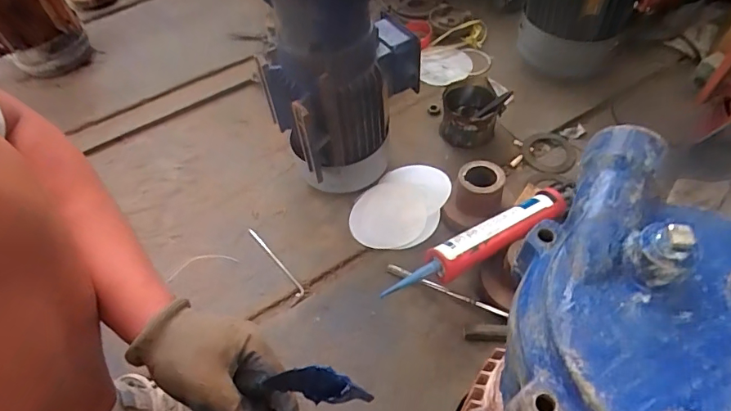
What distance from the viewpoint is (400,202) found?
31.70 inches

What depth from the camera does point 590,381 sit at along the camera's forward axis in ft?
0.722

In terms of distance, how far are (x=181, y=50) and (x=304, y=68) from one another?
778mm

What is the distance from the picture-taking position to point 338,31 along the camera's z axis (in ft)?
1.958

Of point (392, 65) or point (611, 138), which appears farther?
point (392, 65)

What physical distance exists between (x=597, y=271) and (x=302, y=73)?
478mm

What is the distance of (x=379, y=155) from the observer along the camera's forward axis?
2.616ft

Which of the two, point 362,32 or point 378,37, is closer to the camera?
point 362,32

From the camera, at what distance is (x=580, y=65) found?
3.069ft

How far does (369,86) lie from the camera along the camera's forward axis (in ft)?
2.241

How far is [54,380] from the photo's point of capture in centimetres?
35.0

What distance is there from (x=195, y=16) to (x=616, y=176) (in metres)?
1.306

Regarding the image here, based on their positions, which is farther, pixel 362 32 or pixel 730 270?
pixel 362 32

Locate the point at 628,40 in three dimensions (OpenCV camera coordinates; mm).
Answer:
(492, -308, 882)

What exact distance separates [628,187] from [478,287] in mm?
469

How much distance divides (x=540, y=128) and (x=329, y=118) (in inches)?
18.06

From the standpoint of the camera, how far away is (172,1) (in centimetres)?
136.1

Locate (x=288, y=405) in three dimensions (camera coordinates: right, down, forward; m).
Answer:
(-0.065, 0.168, 0.397)

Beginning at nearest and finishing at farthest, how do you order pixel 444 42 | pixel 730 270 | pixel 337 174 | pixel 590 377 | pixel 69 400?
pixel 590 377 → pixel 730 270 → pixel 69 400 → pixel 337 174 → pixel 444 42

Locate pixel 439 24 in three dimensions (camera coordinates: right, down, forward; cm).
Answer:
(16.3, -39.6, 103.7)

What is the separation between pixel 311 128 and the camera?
654 millimetres

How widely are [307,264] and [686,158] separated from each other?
60.0cm

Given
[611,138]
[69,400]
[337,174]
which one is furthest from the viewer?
[337,174]
